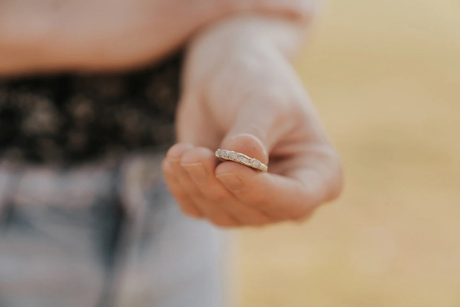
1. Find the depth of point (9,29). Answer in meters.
0.328 m
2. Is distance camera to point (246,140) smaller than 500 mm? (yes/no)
Yes
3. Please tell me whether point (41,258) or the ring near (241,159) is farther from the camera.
Point (41,258)
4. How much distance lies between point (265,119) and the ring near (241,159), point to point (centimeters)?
2.9 cm
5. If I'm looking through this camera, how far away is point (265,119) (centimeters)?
28.0 cm
